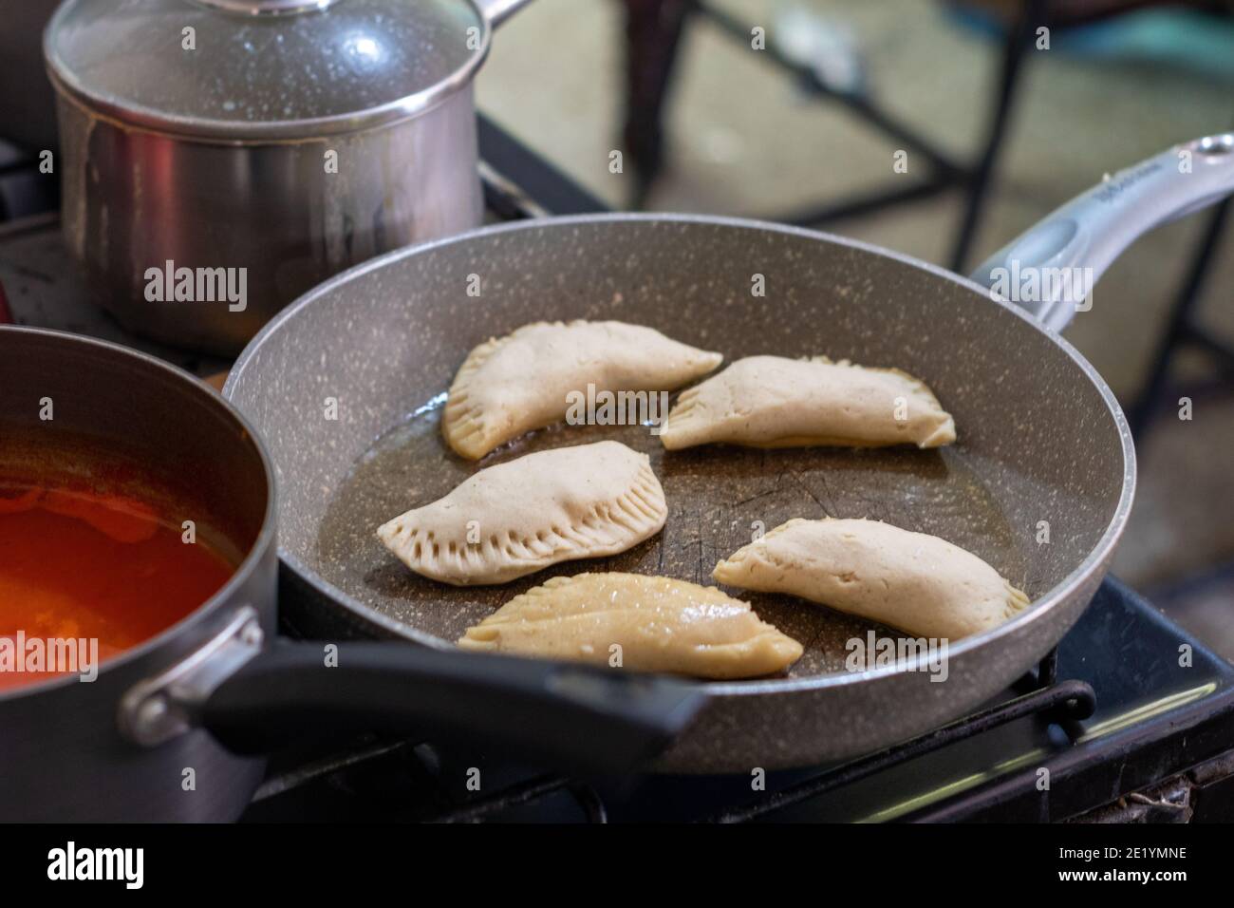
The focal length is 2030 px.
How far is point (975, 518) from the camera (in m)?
0.768
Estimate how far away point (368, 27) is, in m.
0.782
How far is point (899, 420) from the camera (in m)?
0.796
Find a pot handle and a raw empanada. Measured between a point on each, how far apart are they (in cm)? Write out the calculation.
Pot handle: at (406, 701), depth ~ 51.7 cm
Raw empanada: at (637, 628), depth ~ 67.4 cm
Difference across the image ~ 6.0 cm
Depth difference = 67.4 - 51.7 = 15.7 cm
Total distance = sqrt(difference across the image**2 + depth difference**2) = sqrt(6.0**2 + 15.7**2) = 16.8 cm
